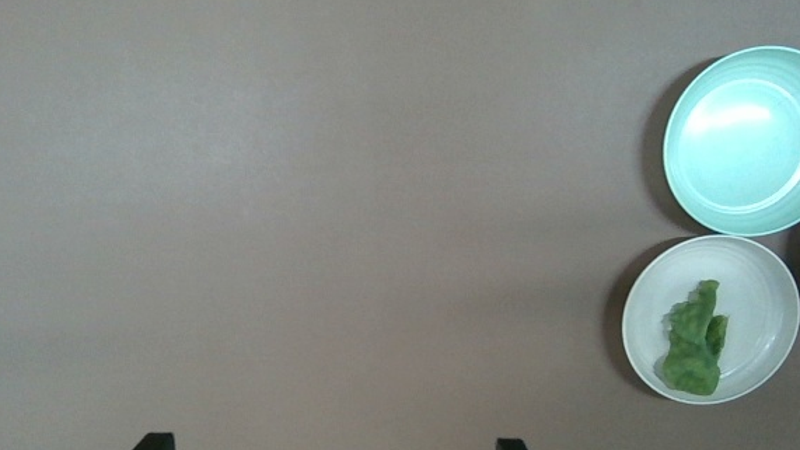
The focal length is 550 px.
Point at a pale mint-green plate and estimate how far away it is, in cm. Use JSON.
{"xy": [740, 126], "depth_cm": 58.8}
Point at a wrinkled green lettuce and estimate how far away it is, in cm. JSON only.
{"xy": [697, 334], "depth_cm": 59.6}
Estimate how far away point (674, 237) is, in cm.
61.7
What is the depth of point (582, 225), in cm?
61.7
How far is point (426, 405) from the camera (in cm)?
65.6
